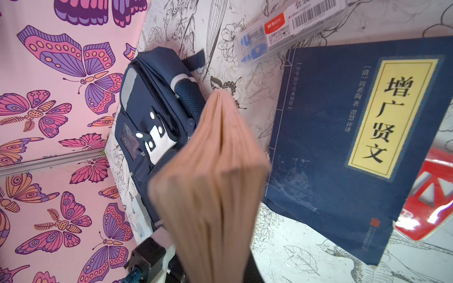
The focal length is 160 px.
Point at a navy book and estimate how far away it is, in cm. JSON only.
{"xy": [365, 96], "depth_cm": 14.6}
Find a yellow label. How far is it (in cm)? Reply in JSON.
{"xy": [403, 78], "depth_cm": 12.9}
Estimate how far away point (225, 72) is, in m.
0.265
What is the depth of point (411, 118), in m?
0.129
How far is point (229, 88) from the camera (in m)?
0.264
